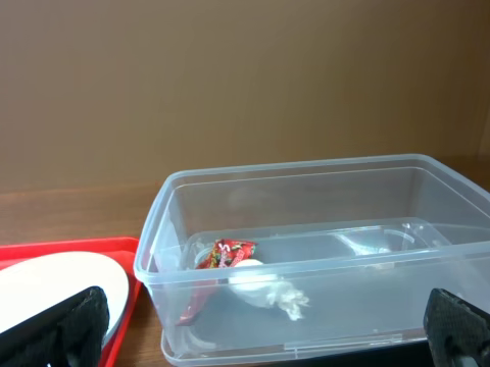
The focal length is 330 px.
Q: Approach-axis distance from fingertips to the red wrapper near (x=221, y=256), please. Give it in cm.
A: 24.1
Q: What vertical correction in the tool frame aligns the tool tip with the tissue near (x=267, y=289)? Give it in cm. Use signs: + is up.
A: -10.0
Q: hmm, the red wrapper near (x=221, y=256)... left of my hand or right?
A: left
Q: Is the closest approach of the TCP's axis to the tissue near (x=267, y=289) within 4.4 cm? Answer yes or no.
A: No.
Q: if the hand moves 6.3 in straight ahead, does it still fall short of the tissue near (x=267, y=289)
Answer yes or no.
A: No.
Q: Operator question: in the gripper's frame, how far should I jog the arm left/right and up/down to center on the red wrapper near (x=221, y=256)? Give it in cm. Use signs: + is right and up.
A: -5.4, -16.6
